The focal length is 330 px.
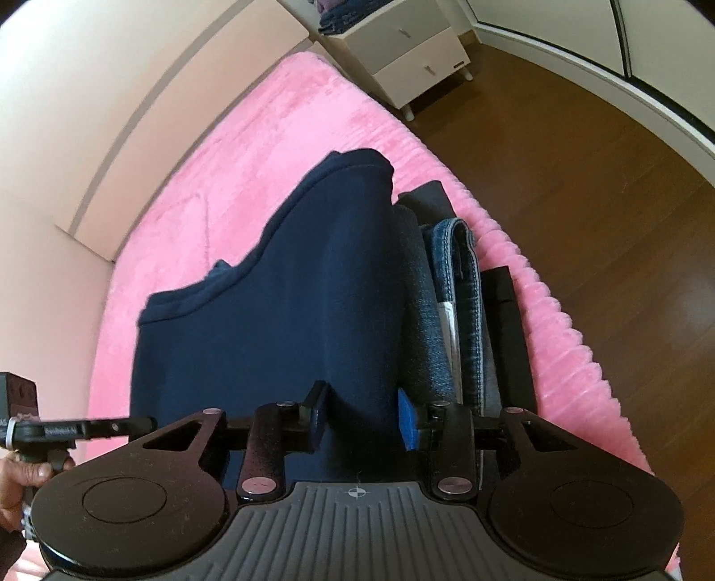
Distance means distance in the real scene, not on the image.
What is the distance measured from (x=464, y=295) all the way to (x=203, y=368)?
0.590ft

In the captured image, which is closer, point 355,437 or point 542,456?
point 542,456

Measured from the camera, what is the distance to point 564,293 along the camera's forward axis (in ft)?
2.193

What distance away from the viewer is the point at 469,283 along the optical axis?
20.9 centimetres

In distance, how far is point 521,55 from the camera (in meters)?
0.925

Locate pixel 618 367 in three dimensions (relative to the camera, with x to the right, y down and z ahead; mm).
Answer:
(570, 128, 540)

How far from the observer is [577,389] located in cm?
20.2

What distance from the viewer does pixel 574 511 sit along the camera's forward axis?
1.65 inches

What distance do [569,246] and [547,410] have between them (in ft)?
2.176

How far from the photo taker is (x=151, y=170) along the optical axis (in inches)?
47.87

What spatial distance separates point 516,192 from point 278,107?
2.319 feet

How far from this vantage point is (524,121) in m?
0.875

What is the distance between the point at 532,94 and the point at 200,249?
118.0 cm

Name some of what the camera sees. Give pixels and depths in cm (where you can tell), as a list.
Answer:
- white nightstand (402, 58): 95.6 cm
- garment (268, 322)
- pink bed (250, 148): 74.6 cm

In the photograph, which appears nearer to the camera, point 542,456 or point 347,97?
point 542,456

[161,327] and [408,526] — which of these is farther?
[161,327]

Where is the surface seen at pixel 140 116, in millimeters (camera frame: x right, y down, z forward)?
(-898, -809, 1015)

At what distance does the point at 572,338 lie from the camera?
0.222 metres
